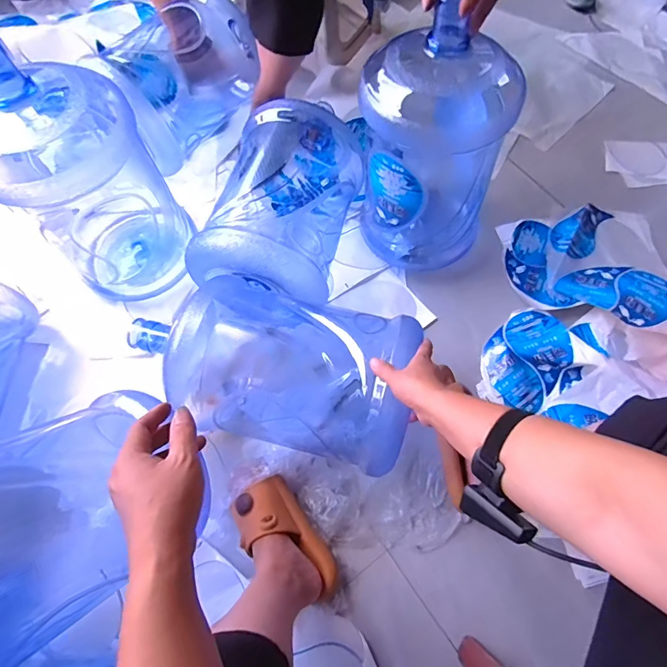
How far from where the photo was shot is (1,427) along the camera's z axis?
2.567ft

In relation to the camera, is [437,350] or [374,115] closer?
[374,115]

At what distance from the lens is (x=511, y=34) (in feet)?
3.96

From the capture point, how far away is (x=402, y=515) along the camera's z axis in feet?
2.40

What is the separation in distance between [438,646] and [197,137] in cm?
111.0

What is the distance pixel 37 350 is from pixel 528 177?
117.3 centimetres

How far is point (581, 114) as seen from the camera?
1119mm

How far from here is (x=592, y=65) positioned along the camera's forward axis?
1179 mm

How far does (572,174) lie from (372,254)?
21.82 inches

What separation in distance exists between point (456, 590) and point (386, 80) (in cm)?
83.2

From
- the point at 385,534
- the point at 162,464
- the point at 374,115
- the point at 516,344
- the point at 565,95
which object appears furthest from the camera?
the point at 565,95

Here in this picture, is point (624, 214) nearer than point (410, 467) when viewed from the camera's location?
No

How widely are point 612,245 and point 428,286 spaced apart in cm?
44.3

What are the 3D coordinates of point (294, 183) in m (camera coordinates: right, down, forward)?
(-0.092, -0.364, 1.028)

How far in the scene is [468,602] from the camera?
0.68 m

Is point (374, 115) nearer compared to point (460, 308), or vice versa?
point (374, 115)

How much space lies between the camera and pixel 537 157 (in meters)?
1.04

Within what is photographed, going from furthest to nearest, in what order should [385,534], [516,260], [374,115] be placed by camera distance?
1. [516,260]
2. [385,534]
3. [374,115]

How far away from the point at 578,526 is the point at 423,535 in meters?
0.47

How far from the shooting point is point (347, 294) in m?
0.92

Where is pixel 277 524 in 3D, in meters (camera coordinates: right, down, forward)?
(-0.086, 0.300, 0.658)

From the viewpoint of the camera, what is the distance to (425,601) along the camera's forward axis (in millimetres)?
684

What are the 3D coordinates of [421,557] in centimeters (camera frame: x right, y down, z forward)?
(15.2, 38.4, 71.0)
